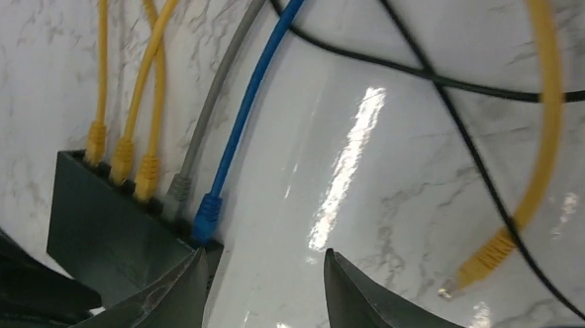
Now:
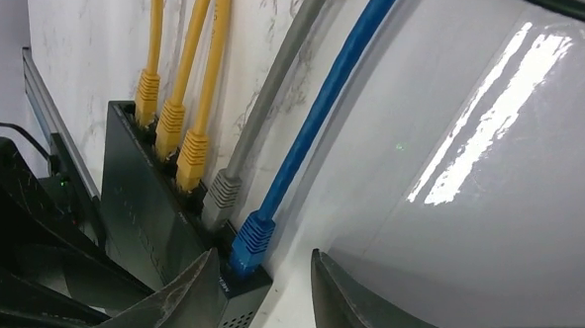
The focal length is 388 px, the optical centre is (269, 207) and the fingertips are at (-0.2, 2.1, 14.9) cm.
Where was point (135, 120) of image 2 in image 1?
[86, 161]
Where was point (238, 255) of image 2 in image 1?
[199, 227]
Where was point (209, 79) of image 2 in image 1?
[156, 116]
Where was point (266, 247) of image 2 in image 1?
[217, 218]
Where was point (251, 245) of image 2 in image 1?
[209, 215]
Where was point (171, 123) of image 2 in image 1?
[125, 154]
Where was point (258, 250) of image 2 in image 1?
[213, 219]
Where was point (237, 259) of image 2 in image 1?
[199, 230]
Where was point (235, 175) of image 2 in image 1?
[186, 176]
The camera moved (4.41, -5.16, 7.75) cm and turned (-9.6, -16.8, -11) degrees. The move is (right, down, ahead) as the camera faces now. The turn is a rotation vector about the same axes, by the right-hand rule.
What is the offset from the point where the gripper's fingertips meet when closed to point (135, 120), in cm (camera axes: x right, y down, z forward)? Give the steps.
In image 1: (86, 161)
Lens distortion: small
Corrected for the turn = (86, 161) rotated by (9.6, 16.8, 11) degrees = (224, 77)
Parallax in x = 224 - 135 = 89 px
Pixels from centre = 224 - 269 = -45 px
Depth = (focal length × move right - pixels from centre × move ahead) / parallax = (388 × 4.41 - (-45) × 7.75) / 89 = (1711.08 - (-348.75)) / 89 = 2059.83 / 89 = 23.1 cm
Right of the camera = (x - centre x) × depth / focal length = (135 - 269) × 23.1 / 388 = -8.0 cm
Down from the camera = (y - centre y) × depth / focal length = (120 - 207) × 23.1 / 388 = -5.2 cm
Offset = (right, down, depth) - fingertips = (-8.0, -5.2, 23.1) - (-0.2, 2.1, 14.9) = (-7.8, -7.3, 8.2) cm
Between the fingers? no
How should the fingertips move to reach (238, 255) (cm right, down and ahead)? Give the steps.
In image 1: (199, 227)
Lens distortion: small
Corrected for the turn = (199, 227) rotated by (9.6, 16.8, 11) degrees = (317, 159)
Parallax in y = 159 - 255 = -96 px
Pixels from centre = 159 - 207 = -48 px
Depth = (focal length × move down - pixels from centre × move ahead) / parallax = (388 × (-5.16) - (-48) × 7.75) / (-96) = (-2002.08 - (-372)) / (-96) = -1630.08 / (-96) = 17.0 cm
Right of the camera = (x - centre x) × depth / focal length = (238 - 269) × 17.0 / 388 = -1.4 cm
Down from the camera = (y - centre y) × depth / focal length = (255 - 207) × 17.0 / 388 = 2.1 cm
Offset = (right, down, depth) - fingertips = (-1.4, 2.1, 17.0) - (-0.2, 2.1, 14.9) = (-1.2, 0.0, 2.1) cm
Between the fingers? maybe
